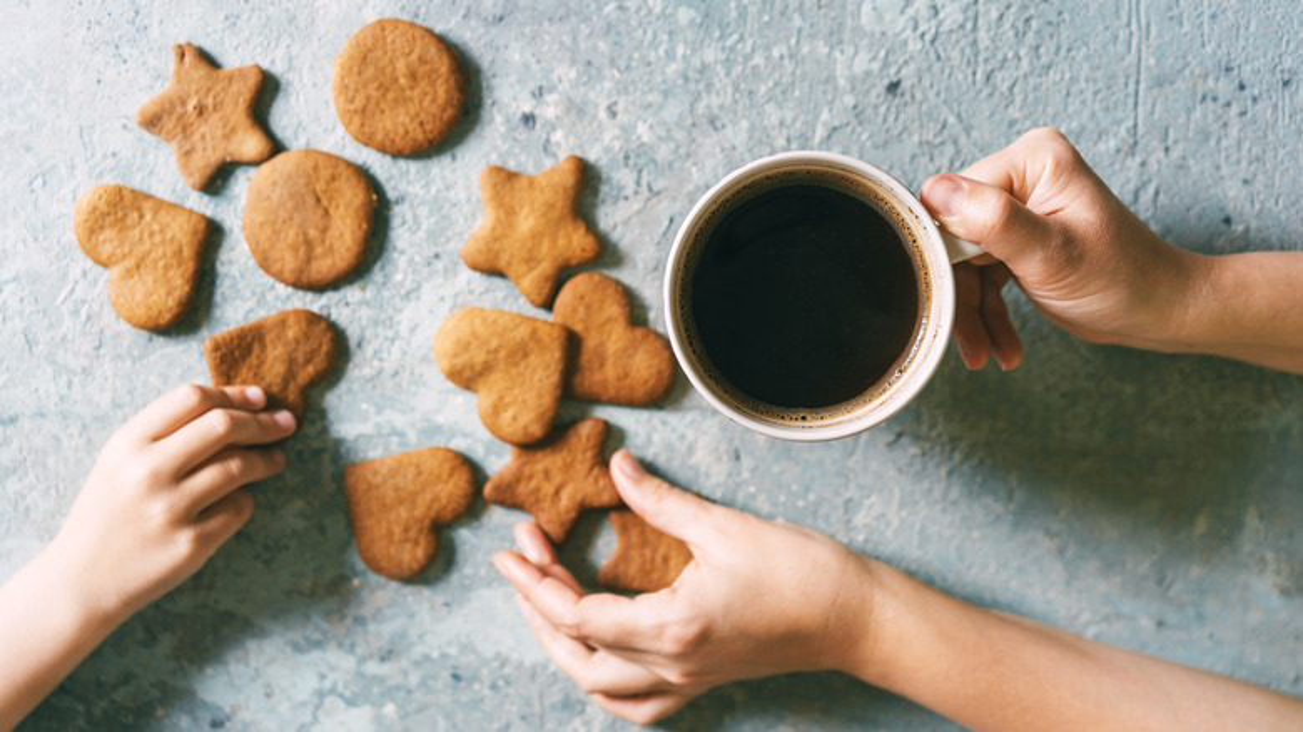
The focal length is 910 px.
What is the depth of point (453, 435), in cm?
33.8
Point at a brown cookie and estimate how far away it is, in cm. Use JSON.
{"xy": [207, 116], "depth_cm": 33.0}
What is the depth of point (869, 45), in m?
0.334
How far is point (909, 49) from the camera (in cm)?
33.4
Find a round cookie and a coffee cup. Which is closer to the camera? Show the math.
Round cookie: pixel (309, 218), depth ≈ 32.8 cm
Coffee cup: pixel (809, 296), depth ≈ 27.6 cm
Compare the depths: 27.6 < 32.8
Answer: coffee cup
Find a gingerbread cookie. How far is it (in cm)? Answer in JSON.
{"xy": [532, 228], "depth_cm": 32.6}
